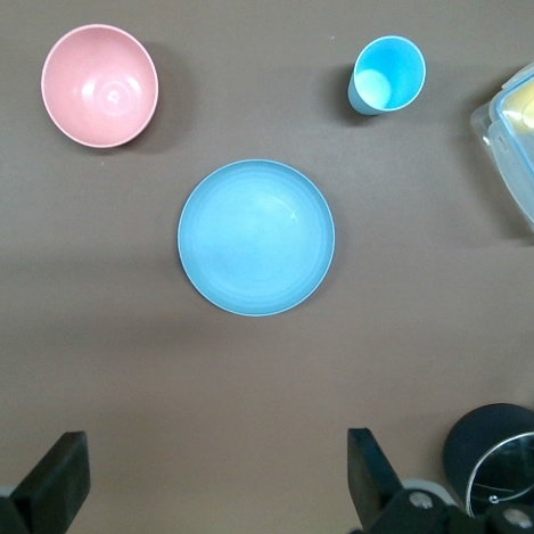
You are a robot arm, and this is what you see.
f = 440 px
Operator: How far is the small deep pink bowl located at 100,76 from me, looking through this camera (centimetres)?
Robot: Approx. 54.2 centimetres
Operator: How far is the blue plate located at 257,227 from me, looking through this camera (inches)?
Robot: Approx. 22.8 inches
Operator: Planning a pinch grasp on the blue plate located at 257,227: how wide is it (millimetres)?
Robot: Approx. 202 millimetres
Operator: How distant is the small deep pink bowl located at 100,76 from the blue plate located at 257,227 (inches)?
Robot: Approx. 10.6 inches
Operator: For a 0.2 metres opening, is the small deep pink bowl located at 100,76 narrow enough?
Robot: Yep
